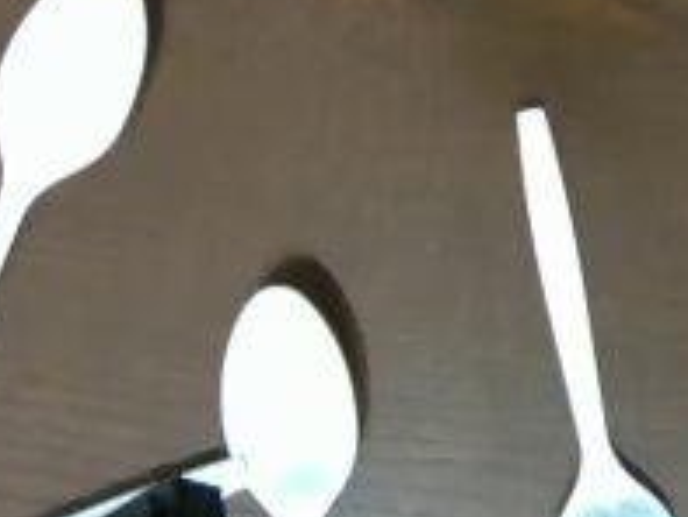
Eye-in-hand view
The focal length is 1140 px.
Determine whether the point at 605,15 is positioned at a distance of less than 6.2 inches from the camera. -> no
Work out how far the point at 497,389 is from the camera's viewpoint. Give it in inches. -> 13.0 inches
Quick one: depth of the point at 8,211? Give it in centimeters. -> 35.0 centimeters
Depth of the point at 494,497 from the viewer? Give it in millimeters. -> 329 millimeters
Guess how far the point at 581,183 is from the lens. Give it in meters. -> 0.327 meters
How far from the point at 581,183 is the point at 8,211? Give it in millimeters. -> 161 millimeters
